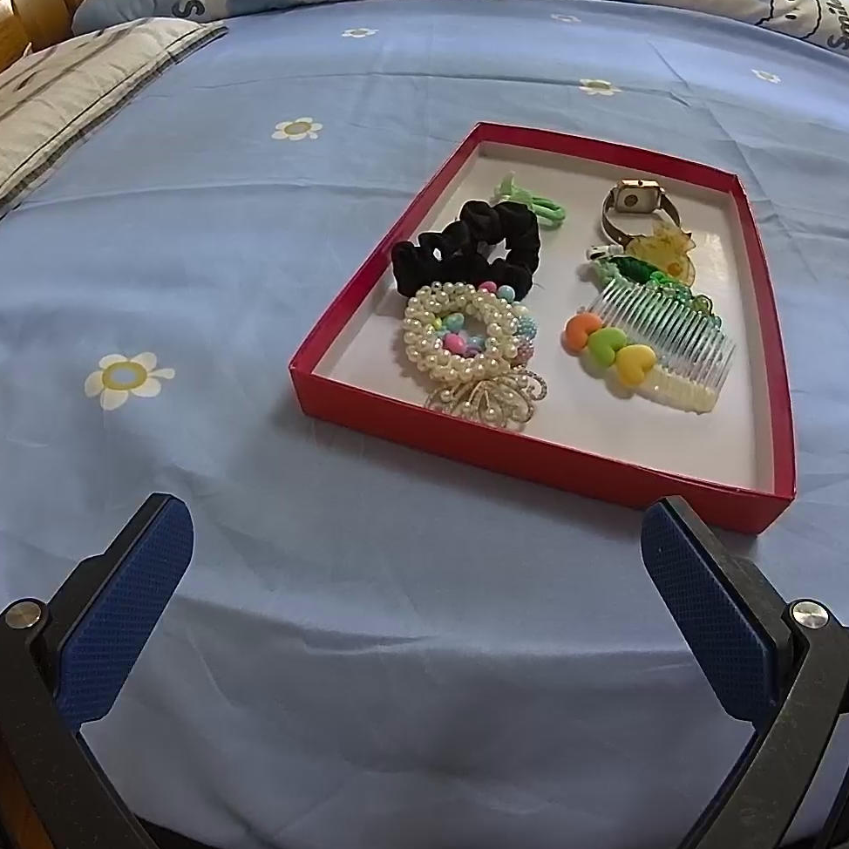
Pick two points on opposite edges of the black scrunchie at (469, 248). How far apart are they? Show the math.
Physical span ~ 4.2 cm
Edges: (464, 283), (465, 202)
Span in the image = sqrt((465 - 464)**2 + (283 - 202)**2) = 81 px
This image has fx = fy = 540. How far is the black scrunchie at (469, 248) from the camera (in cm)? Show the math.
Depth = focal length * physical span / span in the image = 540 * 4.2 / 81 = 28.0 cm
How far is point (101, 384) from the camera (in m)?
0.242
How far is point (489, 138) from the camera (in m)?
0.401
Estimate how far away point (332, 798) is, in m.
0.127
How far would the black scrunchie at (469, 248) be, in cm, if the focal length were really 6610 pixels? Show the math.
Depth = focal length * physical span / span in the image = 6610 * 4.2 / 81 = 342.7 cm
